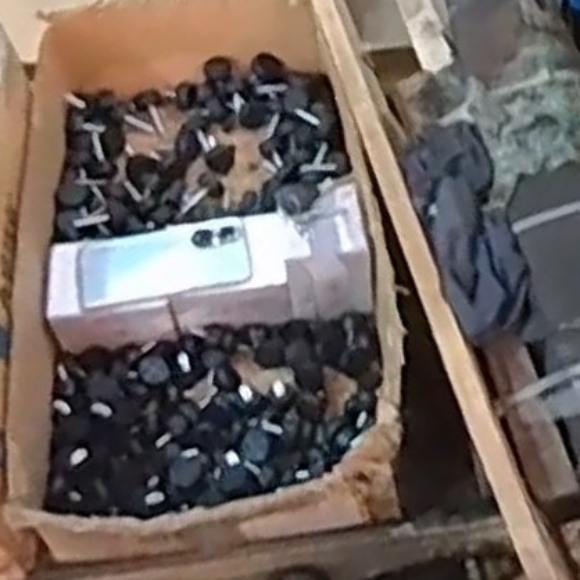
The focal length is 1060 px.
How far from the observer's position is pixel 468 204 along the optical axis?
92.3 cm

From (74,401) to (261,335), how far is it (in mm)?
187

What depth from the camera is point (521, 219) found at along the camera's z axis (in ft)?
2.94

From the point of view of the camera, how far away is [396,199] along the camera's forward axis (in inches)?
36.80

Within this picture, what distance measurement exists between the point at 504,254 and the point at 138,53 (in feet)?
1.74

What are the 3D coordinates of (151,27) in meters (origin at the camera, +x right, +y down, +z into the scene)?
(-0.153, -0.294, 1.183)

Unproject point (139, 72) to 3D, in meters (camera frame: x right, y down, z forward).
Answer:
(-0.172, -0.250, 1.219)

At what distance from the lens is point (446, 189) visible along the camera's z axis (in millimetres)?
932

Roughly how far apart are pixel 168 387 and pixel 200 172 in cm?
26.6

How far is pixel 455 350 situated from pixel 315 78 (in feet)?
1.60

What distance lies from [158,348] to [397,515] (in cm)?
28.5

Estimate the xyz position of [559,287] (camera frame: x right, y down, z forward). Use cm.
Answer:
(22.1, -0.2, 85.4)

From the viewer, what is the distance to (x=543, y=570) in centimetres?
74.8

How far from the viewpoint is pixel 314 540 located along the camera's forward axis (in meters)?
0.95

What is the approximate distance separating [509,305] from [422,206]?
12.1 centimetres

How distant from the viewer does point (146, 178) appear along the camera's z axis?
1.17 meters

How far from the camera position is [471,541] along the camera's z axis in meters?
0.96

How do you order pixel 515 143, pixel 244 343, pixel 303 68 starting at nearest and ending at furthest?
pixel 515 143 → pixel 244 343 → pixel 303 68

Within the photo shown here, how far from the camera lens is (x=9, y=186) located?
99.3cm

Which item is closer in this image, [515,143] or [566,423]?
[566,423]

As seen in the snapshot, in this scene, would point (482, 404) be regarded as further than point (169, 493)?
No

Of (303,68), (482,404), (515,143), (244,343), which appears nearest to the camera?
(482,404)

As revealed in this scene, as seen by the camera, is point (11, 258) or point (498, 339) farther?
point (11, 258)
